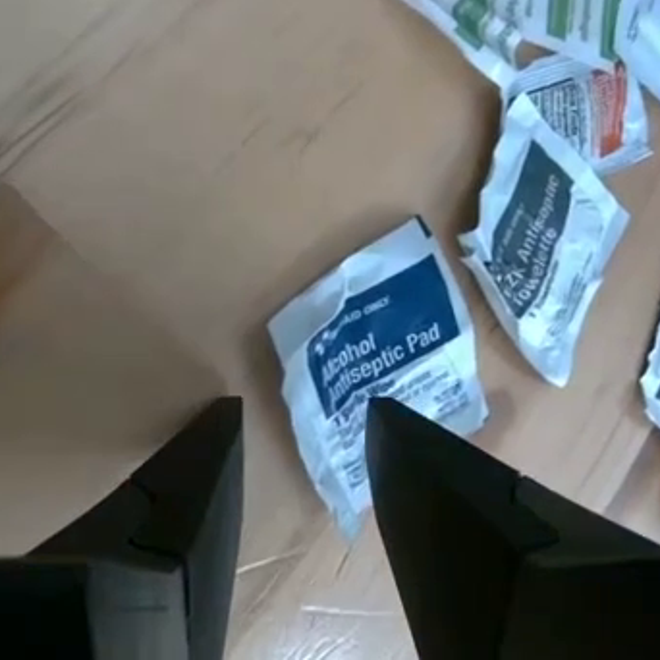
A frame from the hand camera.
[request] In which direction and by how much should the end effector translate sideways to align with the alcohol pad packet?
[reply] 1.5 centimetres to the right
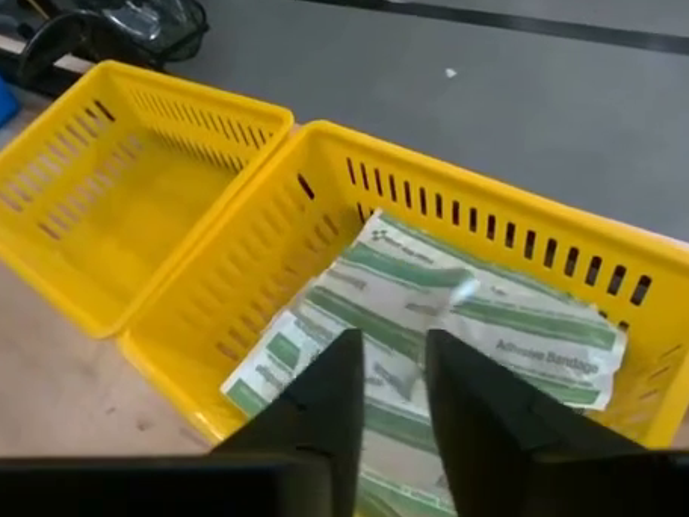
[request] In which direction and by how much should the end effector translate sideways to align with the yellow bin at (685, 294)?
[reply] 7.9 centimetres to the right
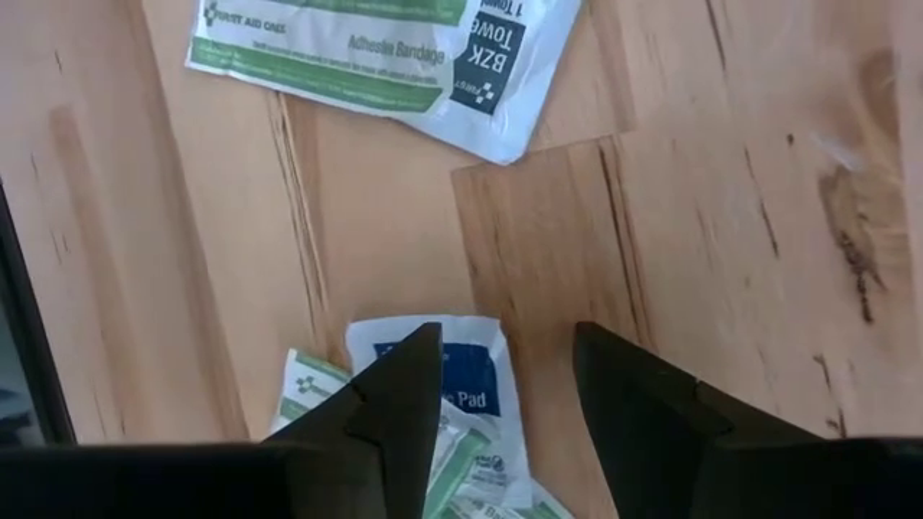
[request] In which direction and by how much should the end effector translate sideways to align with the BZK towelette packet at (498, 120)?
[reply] 0.4 centimetres to the left
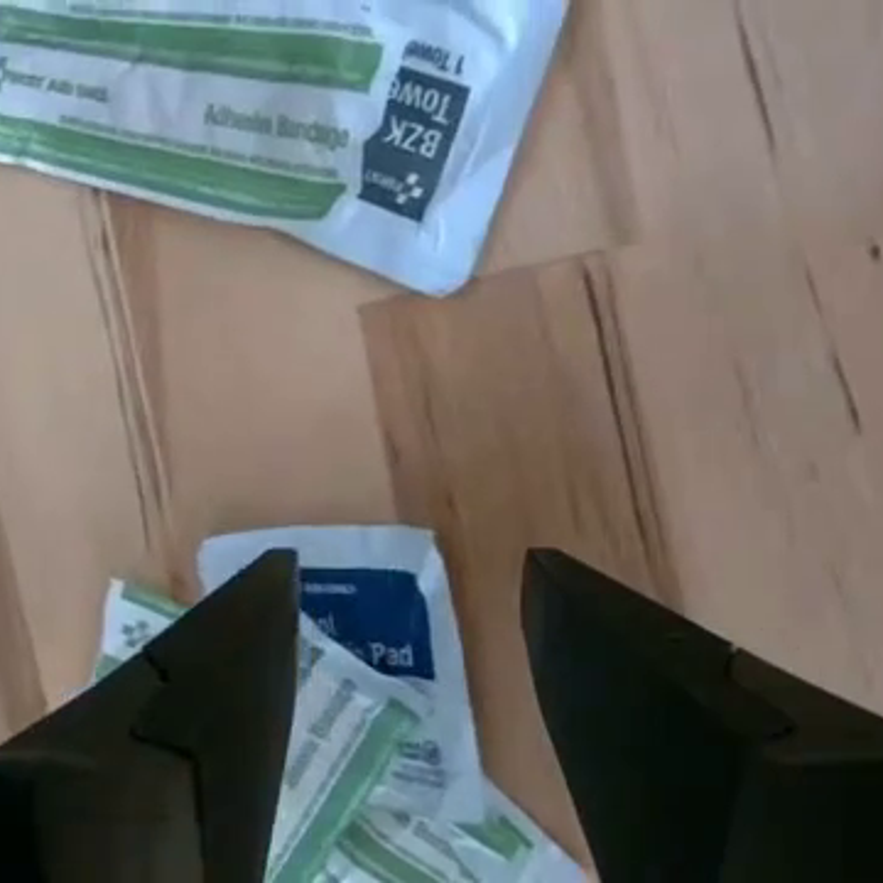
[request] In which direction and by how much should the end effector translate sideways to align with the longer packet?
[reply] 2.5 centimetres to the left
